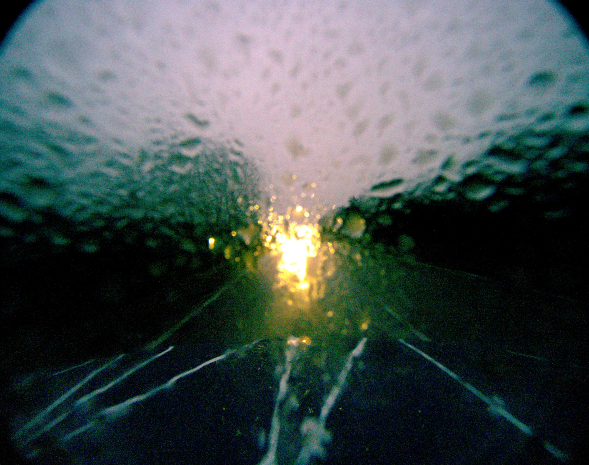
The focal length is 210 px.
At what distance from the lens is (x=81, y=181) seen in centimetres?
2285

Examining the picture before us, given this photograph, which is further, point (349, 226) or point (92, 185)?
point (349, 226)

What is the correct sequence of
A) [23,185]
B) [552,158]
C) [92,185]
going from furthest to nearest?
[92,185]
[23,185]
[552,158]

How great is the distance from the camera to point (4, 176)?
16.8 meters

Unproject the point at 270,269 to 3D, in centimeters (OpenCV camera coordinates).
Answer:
(-118, 160, 962)

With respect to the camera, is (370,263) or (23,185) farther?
(23,185)

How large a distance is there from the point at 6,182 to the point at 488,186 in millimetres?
38068

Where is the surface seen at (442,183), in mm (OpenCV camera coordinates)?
(11262, -3908, 15823)

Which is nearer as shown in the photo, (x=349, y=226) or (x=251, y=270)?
(x=251, y=270)

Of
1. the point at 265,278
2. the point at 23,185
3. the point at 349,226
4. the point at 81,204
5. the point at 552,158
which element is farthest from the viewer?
the point at 349,226

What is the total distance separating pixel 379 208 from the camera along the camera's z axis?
85.7 feet

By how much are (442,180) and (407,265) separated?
34.3 ft

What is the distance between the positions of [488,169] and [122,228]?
3152cm

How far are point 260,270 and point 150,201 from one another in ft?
76.1

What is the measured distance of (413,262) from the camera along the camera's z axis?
1061cm

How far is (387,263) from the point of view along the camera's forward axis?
10659mm

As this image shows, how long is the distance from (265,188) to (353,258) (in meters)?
29.6

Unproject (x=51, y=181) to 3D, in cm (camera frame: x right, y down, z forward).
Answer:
(-2158, -468, 1829)

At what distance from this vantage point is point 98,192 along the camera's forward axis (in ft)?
83.4

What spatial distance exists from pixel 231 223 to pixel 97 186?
61.8 ft

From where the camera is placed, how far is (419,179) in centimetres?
1850

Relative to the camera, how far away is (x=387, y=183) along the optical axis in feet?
83.7

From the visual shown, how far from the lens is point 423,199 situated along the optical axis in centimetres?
1969
